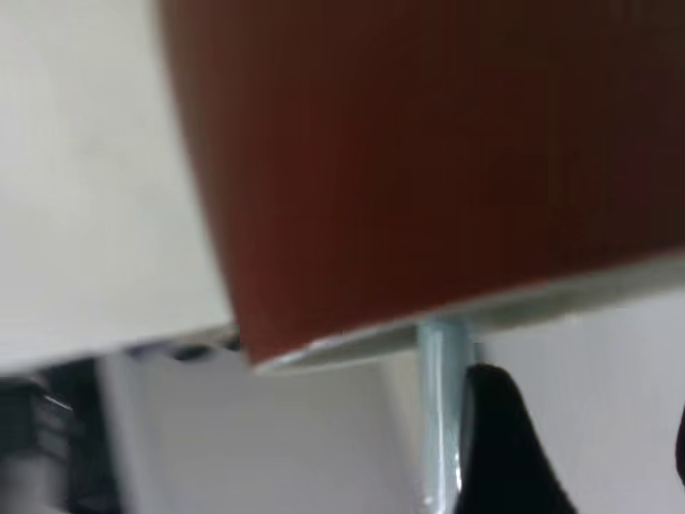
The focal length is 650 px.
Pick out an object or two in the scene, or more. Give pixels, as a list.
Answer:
- cup (427, 161)
- spoon (444, 408)

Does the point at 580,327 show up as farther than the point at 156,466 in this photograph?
No

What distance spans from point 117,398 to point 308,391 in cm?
48.0

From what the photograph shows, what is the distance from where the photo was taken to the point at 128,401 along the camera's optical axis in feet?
5.517

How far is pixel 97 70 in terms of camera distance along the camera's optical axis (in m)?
0.239

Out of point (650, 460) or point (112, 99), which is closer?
point (112, 99)

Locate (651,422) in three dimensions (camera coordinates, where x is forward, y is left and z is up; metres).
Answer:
(0.641, -0.292, -0.153)

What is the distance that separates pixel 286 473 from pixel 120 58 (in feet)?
5.050

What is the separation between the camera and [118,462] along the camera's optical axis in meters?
1.628

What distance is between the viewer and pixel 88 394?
1.618 m

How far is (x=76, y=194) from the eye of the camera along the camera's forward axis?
311 mm

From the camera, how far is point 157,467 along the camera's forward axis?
1654mm

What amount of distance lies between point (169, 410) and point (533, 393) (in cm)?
104.3

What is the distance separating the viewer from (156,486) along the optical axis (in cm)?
164.3

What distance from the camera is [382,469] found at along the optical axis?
5.429 ft

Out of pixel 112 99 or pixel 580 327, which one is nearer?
pixel 112 99

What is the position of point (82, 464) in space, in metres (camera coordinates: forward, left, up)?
(1.570, 0.632, -0.473)

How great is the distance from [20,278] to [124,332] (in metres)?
0.196
